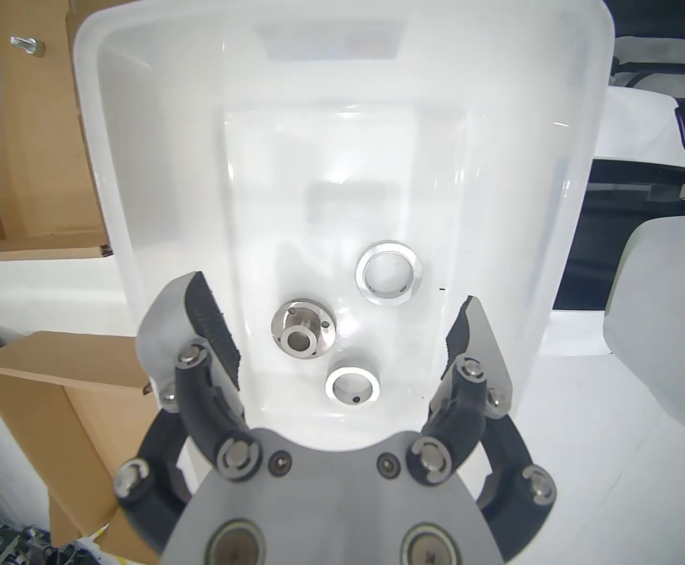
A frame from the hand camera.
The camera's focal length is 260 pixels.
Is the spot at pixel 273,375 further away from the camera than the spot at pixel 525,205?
yep
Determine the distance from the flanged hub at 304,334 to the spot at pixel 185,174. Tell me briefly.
Best guess: 157 mm.
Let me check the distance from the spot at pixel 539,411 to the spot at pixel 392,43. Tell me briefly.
Around 1210 mm, point to point.
